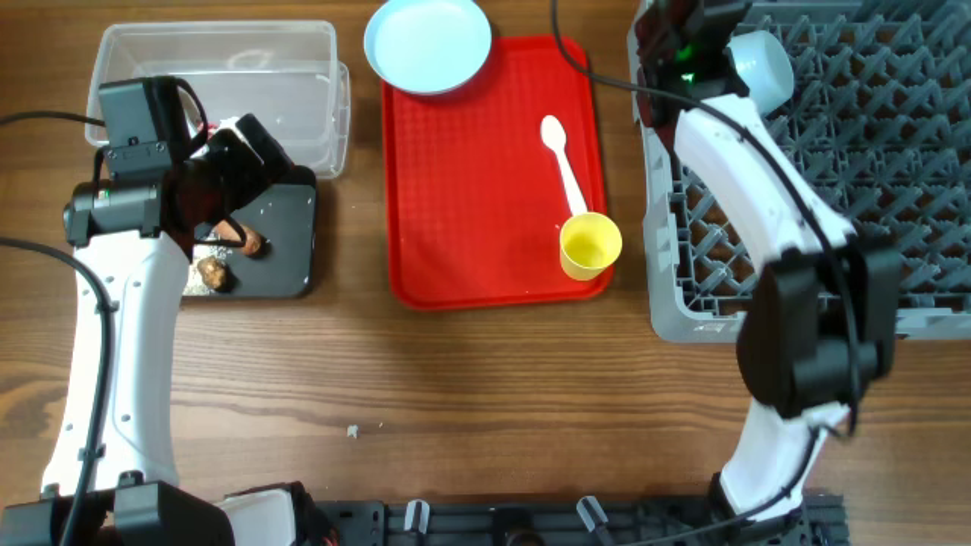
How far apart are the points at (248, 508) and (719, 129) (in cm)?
50.9
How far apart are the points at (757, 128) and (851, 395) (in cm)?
22.5
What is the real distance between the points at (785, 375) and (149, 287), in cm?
44.7
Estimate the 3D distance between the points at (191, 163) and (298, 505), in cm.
35.0
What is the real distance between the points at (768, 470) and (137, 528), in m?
0.50
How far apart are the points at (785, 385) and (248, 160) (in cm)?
50.9
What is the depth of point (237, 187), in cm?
66.5
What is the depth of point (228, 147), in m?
0.66
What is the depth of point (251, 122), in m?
0.68
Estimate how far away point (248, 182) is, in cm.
66.8
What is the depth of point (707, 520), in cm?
72.1
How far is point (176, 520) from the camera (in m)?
0.40
